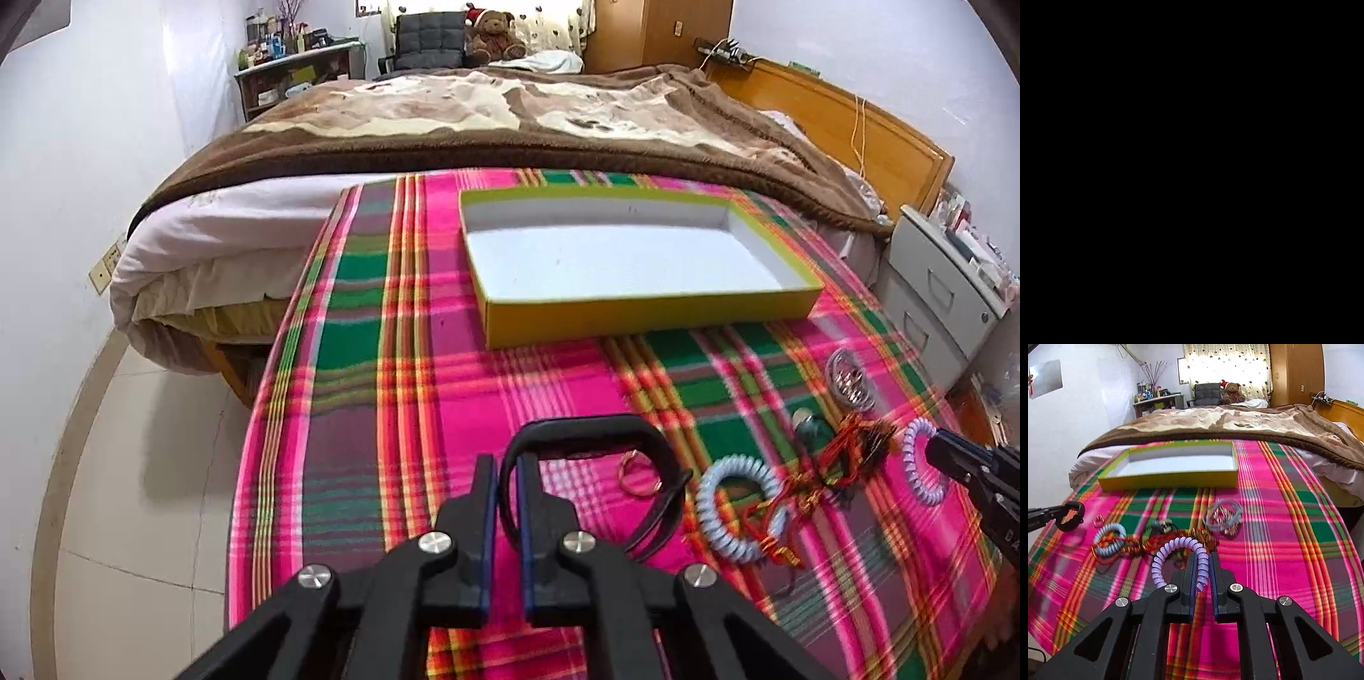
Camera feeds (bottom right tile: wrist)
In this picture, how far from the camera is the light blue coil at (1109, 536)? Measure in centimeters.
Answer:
19.9 centimeters
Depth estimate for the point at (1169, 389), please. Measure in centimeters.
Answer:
211.9 centimeters
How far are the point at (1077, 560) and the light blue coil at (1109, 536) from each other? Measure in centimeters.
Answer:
6.6 centimeters
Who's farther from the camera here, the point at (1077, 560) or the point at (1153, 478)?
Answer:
the point at (1153, 478)
